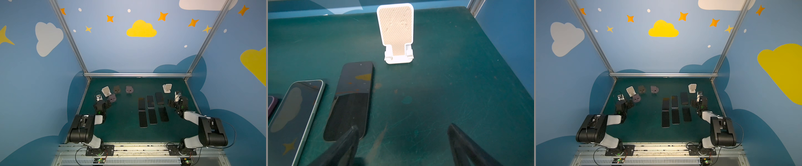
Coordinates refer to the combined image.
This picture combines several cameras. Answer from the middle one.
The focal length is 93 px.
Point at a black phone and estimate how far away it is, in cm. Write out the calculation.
Position in the image: (353, 99)
Edges: (333, 98), (369, 104)
Size in the image = sqrt((369 - 333)^2 + (104 - 98)^2) = 36 px
True size ≈ 7.4 cm
Depth = focal length * true size / size in the image = 93 * 7.4 / 36 = 19.1 cm
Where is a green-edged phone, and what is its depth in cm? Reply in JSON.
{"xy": [295, 114], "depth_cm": 17.2}
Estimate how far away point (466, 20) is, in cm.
29.8
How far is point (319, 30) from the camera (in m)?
0.303
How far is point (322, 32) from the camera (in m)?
0.295
